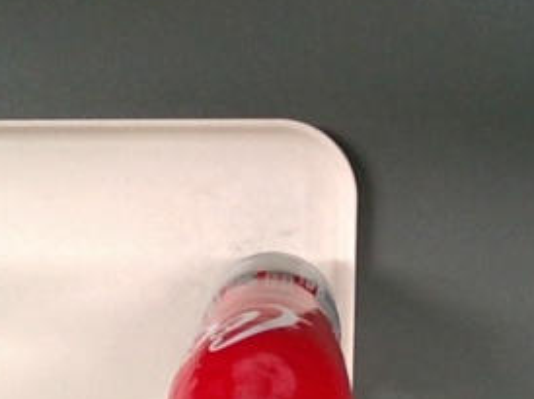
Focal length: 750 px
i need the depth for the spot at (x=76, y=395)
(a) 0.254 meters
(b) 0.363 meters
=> b
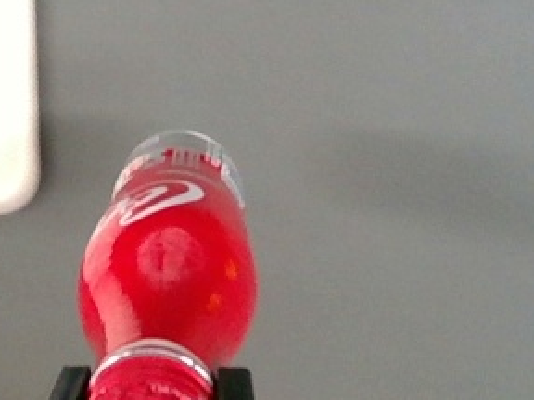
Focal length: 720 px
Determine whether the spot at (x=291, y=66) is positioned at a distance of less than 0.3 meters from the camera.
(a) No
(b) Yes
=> a
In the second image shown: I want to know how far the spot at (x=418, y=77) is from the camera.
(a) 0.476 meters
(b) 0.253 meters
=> a
